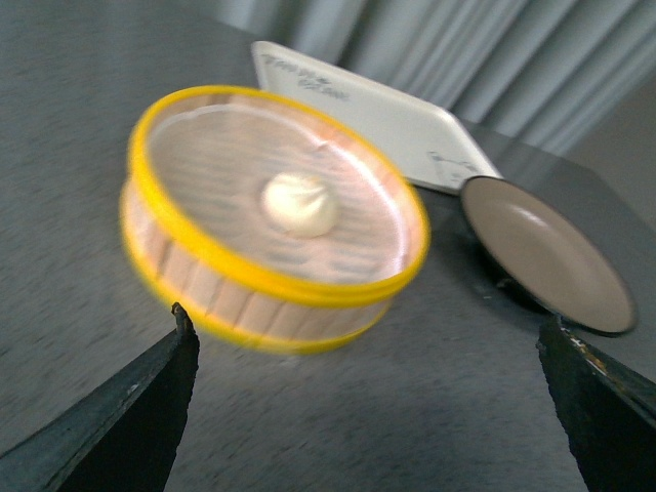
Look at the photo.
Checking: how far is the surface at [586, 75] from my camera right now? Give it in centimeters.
80.3 centimeters

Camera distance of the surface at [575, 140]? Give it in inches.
36.2 inches

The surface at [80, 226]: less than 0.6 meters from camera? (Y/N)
Y

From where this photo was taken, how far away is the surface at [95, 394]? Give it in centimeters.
7.3 centimeters

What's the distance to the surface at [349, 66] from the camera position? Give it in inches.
28.0 inches

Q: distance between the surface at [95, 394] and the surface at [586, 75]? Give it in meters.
0.991 meters

